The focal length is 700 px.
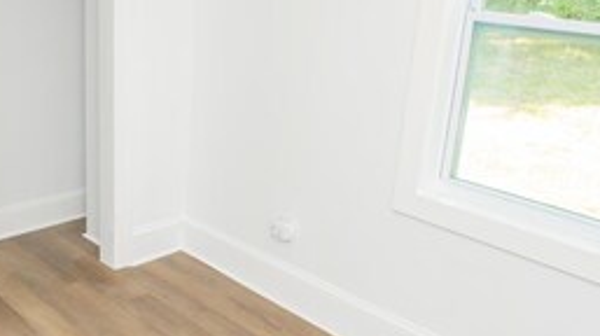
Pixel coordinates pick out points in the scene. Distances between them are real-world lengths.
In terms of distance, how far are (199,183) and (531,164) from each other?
1.74 m

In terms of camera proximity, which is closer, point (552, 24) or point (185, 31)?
point (552, 24)

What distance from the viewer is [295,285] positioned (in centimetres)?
345

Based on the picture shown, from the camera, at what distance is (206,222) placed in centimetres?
389

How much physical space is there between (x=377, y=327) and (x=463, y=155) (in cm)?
82

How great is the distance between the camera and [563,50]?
8.71 feet

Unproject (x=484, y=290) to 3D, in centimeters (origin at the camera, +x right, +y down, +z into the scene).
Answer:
(66, 47, 285)

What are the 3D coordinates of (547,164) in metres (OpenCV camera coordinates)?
(0.85, -0.01, 2.78)

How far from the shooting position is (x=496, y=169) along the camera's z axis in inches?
114

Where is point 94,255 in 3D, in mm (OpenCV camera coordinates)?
(-1159, 497, 3814)

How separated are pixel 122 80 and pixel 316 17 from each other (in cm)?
100

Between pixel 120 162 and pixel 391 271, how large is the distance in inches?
56.9

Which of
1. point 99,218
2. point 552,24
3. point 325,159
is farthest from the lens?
point 99,218

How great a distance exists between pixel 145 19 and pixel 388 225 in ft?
5.06

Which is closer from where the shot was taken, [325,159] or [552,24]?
[552,24]

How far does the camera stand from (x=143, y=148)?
366cm

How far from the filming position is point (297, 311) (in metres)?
3.45

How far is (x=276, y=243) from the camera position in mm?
3530

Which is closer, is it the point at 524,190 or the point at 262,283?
the point at 524,190

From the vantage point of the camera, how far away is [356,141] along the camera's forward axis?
312 centimetres

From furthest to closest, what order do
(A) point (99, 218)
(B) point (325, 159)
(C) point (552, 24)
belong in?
(A) point (99, 218) → (B) point (325, 159) → (C) point (552, 24)

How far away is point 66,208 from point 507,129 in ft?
8.52

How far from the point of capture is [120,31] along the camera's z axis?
11.0 feet
